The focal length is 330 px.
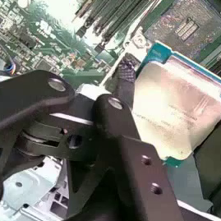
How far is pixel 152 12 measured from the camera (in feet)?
0.95

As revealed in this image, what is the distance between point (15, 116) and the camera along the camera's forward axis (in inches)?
3.38

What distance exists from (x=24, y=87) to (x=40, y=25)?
0.759ft

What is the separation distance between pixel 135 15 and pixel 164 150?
173 mm

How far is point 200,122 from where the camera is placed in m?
0.14

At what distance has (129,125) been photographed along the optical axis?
104mm

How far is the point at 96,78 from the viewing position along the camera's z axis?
335mm

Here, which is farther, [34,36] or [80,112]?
[34,36]

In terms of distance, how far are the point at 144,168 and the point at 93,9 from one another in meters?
0.24

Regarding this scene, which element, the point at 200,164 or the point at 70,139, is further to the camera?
the point at 200,164

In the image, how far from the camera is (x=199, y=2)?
0.28 m

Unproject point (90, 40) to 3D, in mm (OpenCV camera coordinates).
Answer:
(-18, -66, 315)

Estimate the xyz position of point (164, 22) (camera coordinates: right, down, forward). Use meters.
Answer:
(0.049, -0.078, 0.293)

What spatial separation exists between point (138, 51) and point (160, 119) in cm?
17.3

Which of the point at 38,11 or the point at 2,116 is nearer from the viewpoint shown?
the point at 2,116

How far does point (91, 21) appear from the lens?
0.31 meters

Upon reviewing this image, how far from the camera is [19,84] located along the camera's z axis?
9.9 centimetres
